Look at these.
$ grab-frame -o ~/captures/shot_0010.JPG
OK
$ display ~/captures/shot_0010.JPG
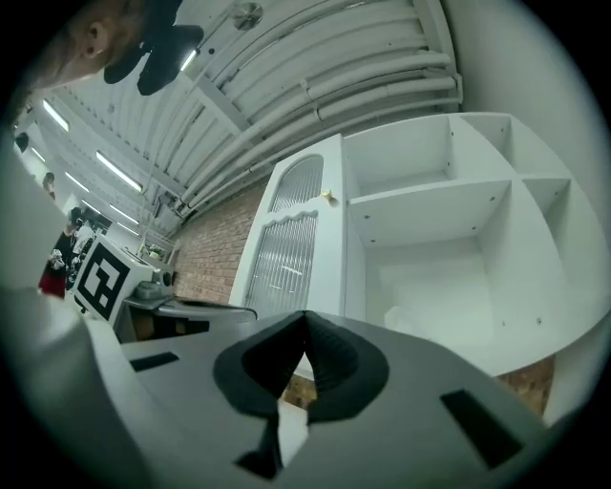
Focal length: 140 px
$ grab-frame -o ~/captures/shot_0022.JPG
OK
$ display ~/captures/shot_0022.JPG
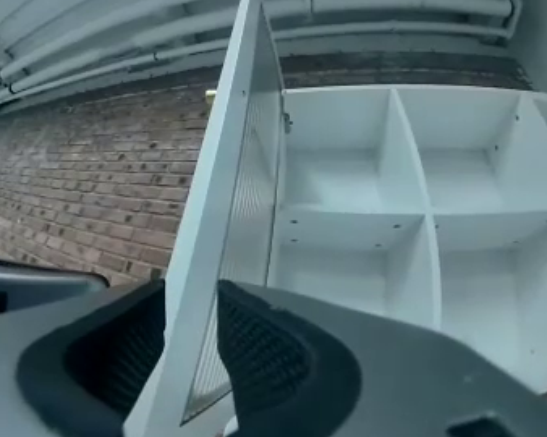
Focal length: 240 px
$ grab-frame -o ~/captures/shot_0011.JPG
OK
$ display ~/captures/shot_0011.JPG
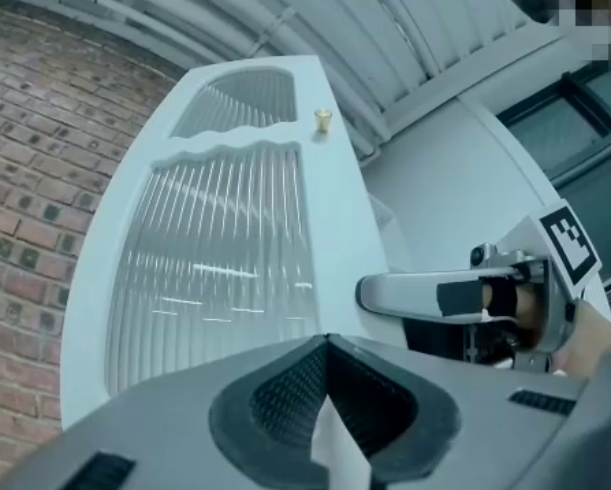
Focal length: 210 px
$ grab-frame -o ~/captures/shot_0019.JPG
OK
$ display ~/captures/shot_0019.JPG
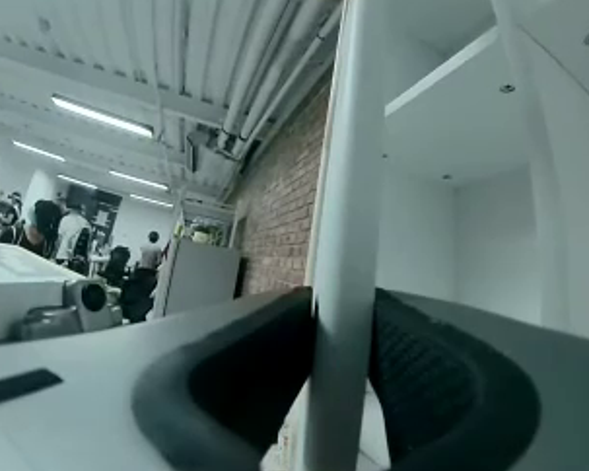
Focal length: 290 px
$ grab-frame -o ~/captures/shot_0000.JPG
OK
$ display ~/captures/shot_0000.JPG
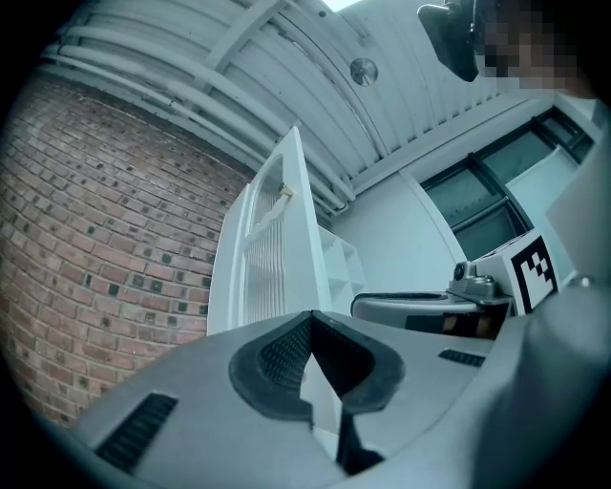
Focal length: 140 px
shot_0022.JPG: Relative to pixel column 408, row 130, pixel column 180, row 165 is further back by fifteen inches.
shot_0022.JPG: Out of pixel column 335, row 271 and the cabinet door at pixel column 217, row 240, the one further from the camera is pixel column 335, row 271.
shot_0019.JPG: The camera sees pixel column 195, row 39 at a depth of seventy-three inches.
